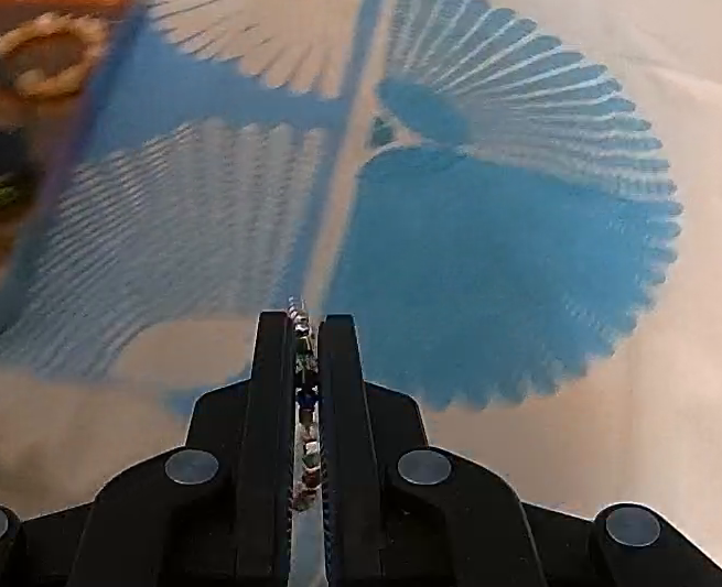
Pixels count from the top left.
The distance between the lens and the spot at pixel (449, 10) is 368 mm.
Checking the spot at pixel (120, 386) against the spot at pixel (543, 219), the one with less depth is the spot at pixel (120, 386).
From the lens, the spot at pixel (383, 215) is about 283 mm away.
The camera sees the spot at pixel (475, 387) at a depth of 245 mm.
The photo places the spot at pixel (668, 442) at a depth of 237 mm.
Measured from the camera, the spot at pixel (277, 402) is 98 mm away.
